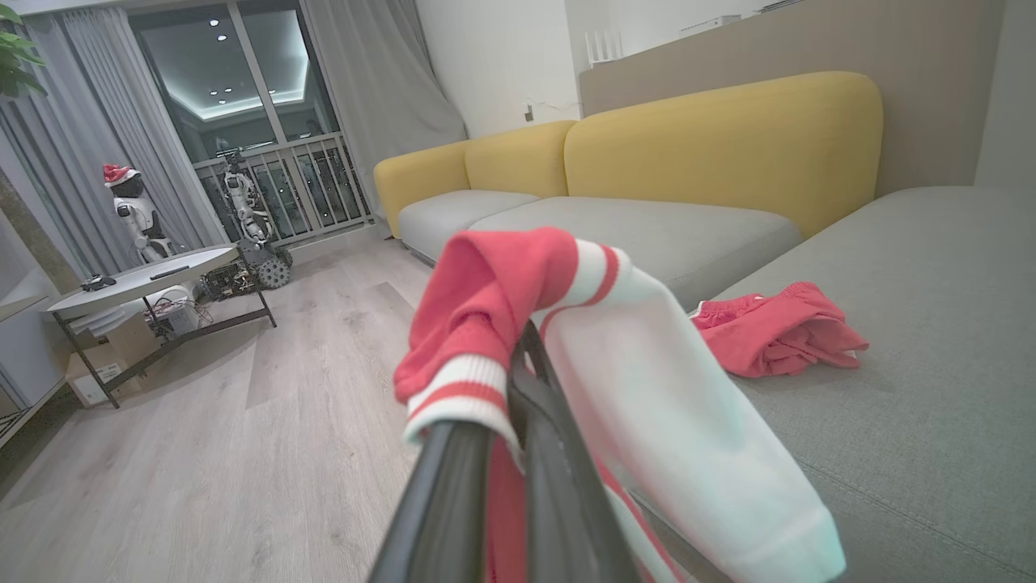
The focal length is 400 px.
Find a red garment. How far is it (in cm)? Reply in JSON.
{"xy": [771, 334], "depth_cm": 47.0}
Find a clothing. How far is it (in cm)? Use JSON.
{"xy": [681, 442], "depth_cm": 11.3}
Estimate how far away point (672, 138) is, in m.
1.392
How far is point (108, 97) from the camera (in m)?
2.638
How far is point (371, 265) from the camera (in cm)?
289.8
